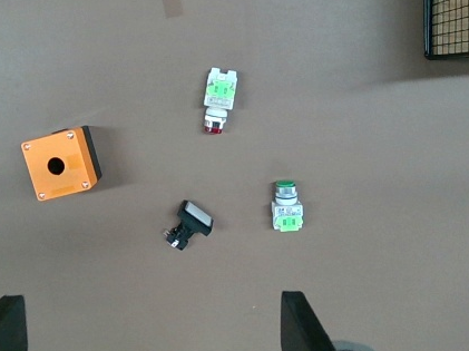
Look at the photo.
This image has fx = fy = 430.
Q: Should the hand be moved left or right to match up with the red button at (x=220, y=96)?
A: right
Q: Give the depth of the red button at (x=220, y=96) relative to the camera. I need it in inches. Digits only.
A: 21.8
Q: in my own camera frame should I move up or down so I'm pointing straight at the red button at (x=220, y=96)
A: up
